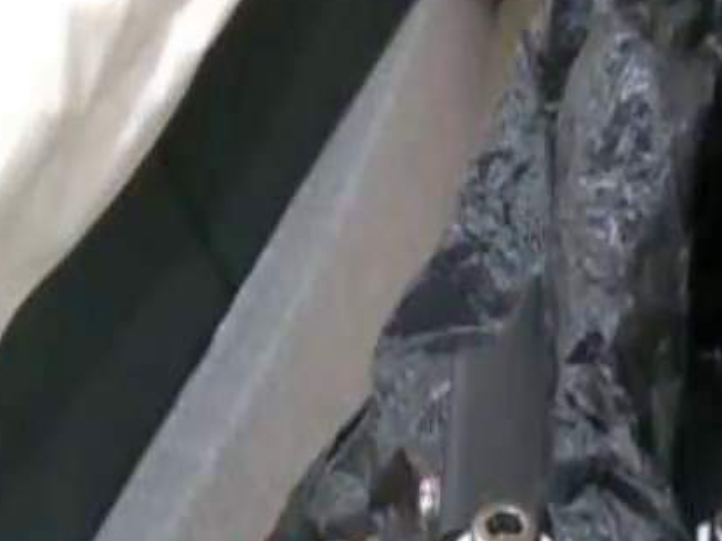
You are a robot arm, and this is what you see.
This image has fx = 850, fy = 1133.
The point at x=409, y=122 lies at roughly 68.0cm from the camera.
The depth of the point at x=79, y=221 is 40.0cm.
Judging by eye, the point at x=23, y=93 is 35.6cm from the camera.
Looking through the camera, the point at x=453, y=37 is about 79.0cm away.
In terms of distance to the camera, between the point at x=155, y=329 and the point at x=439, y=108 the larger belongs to the point at x=439, y=108.
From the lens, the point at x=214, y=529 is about 45.1cm away.
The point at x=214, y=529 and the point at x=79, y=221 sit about 13.6cm from each other.
